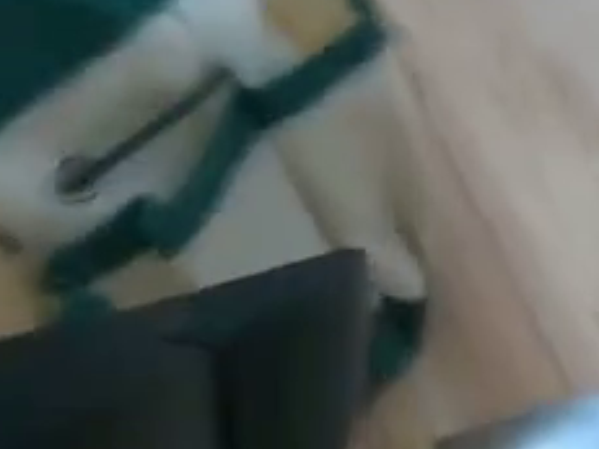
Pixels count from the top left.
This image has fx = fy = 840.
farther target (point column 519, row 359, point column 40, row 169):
point column 519, row 359
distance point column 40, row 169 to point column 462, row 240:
15 cm
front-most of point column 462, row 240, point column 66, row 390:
point column 66, row 390
